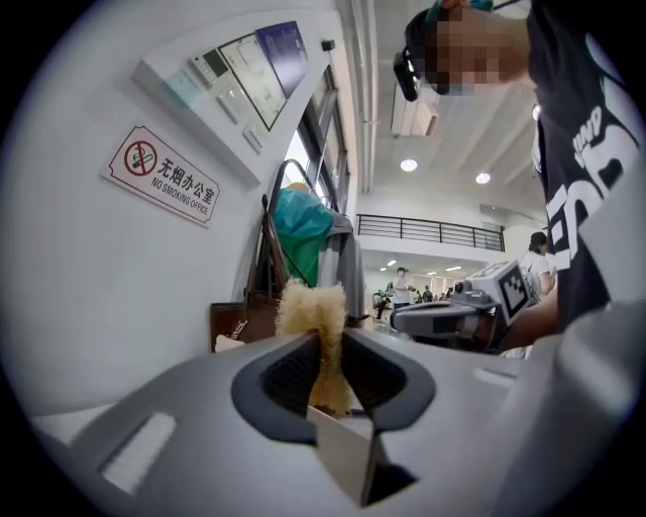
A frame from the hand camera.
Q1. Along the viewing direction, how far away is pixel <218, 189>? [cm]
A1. About 32.1 cm from the camera.

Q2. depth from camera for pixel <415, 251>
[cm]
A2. Its depth is about 418.1 cm.

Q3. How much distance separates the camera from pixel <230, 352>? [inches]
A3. Somewhere near 2.5 in.

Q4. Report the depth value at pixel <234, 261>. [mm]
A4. About 394 mm from the camera.

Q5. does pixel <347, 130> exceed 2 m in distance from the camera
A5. Yes

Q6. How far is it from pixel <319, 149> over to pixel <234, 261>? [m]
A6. Straight line: 1.741 m.

